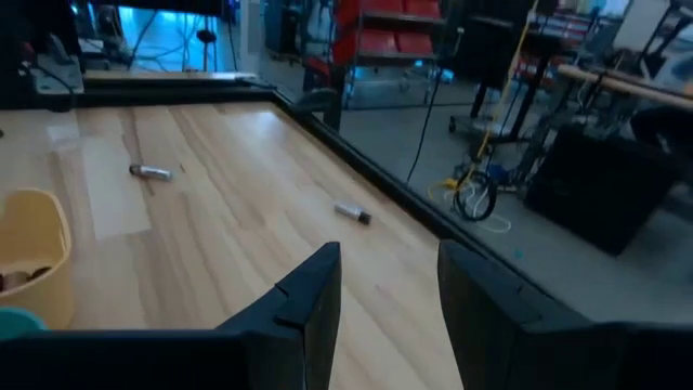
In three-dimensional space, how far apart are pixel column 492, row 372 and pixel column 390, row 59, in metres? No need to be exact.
3.65 m
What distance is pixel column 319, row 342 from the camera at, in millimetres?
77 mm
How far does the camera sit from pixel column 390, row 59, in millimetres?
3433 mm
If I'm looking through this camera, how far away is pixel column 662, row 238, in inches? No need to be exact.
86 in
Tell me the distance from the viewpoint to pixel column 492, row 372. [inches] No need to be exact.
3 in
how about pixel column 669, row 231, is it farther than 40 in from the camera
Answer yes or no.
yes
